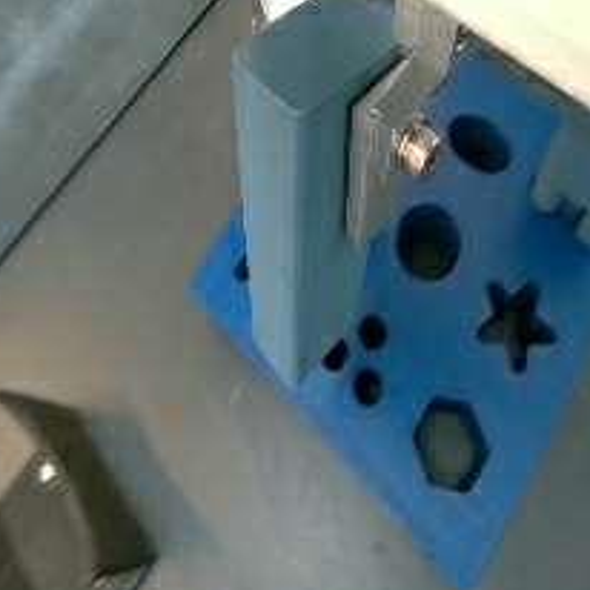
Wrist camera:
(1) The surface at [179, 316] is how far from the camera, in centimeters?
Solution: Roughly 37.6 centimetres.
(2) Determine the additional camera distance of the surface at [153, 453] over the surface at [399, 425]. (Unit: centimeters)
Solution: Roughly 8.2 centimetres.
(3) Tell me if the surface at [516, 305] is nearer to the camera than 20 centimetres. (Y/N)
Solution: N.
(4) What's the camera depth reading for the surface at [307, 537], in centimeters?
Solution: Roughly 31.6 centimetres.
(5) What distance is there between the surface at [413, 219] and the surface at [399, 425], in centimeters?
Solution: Roughly 11.0 centimetres.
